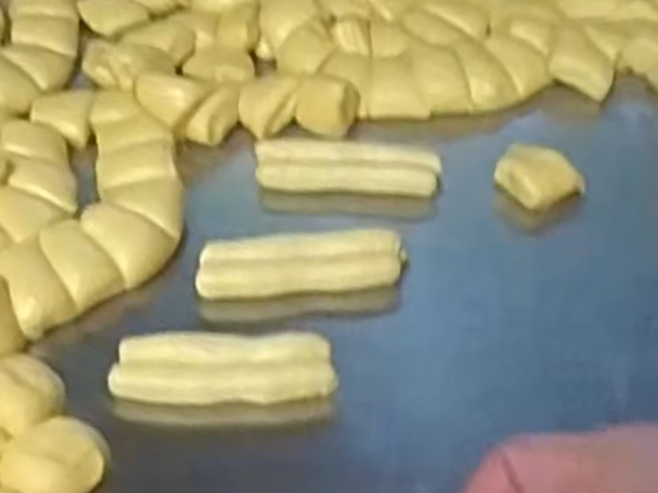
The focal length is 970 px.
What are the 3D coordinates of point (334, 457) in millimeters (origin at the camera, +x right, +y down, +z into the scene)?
(3, 96, 442)

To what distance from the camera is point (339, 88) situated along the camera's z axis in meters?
0.583

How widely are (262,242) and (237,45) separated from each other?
0.199 m

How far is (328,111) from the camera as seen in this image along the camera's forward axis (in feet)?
1.927

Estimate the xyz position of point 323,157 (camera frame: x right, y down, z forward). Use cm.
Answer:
(-0.3, -5.2, 56.4)

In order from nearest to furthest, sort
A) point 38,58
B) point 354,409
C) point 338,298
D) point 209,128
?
point 354,409
point 338,298
point 209,128
point 38,58

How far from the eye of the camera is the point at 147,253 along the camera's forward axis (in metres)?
0.517

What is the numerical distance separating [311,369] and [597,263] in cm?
16.9

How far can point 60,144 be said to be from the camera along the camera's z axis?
23.33 inches

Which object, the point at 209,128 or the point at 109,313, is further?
the point at 209,128

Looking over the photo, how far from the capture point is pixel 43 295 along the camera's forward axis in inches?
19.33

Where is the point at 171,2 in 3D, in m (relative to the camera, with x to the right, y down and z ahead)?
(-0.114, -0.177, 0.702)

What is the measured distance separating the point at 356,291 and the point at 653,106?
24.4cm

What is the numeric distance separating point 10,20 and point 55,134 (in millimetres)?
143

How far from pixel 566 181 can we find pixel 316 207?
14.0 centimetres

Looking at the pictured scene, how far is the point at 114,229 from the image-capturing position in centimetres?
51.9

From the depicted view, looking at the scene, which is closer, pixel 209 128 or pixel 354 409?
pixel 354 409

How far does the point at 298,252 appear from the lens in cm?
50.9

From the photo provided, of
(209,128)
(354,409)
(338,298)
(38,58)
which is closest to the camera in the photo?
(354,409)

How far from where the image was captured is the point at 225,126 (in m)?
0.600

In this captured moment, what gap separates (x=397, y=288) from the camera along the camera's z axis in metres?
0.504

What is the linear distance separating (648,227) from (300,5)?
28.1 cm

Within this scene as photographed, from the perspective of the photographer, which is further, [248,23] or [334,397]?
[248,23]
